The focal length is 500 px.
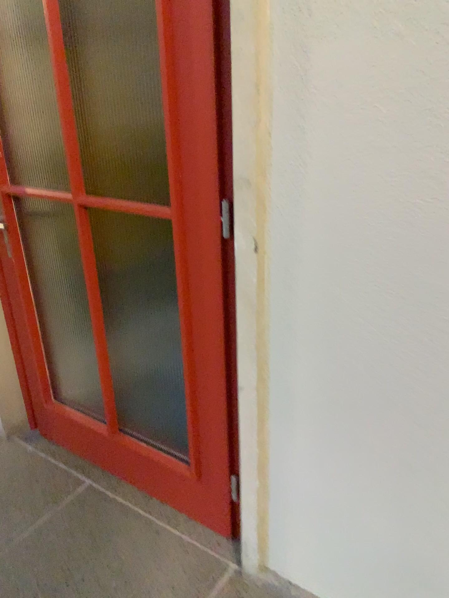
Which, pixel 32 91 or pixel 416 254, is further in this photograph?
pixel 32 91

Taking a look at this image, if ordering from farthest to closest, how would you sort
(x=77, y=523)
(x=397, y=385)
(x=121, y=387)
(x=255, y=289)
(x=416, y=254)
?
(x=121, y=387)
(x=77, y=523)
(x=255, y=289)
(x=397, y=385)
(x=416, y=254)

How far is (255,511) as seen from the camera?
141 cm

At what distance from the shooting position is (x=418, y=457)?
42.0 inches

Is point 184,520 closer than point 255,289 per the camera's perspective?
No

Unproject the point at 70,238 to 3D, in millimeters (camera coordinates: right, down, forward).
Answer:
(-638, -226, 2066)

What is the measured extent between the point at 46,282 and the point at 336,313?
56.2 inches

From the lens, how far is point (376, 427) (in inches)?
43.4

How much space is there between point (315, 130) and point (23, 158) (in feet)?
3.98

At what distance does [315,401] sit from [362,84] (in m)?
0.70

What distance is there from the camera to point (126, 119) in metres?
3.02

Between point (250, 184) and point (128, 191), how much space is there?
2.19 metres

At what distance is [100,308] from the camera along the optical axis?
2.67 metres

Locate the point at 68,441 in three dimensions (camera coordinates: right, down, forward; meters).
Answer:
(-0.66, 0.63, 2.10)

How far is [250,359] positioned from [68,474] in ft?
3.87

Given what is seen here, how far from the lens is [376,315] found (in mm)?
1012

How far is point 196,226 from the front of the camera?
1286mm

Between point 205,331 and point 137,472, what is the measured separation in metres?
0.77

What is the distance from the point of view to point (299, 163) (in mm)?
1000

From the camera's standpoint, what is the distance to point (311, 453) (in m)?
1.24

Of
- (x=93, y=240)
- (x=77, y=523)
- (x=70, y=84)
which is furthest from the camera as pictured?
(x=93, y=240)

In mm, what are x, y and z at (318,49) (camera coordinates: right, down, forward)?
(172, -443, 902)

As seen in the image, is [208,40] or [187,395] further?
[187,395]
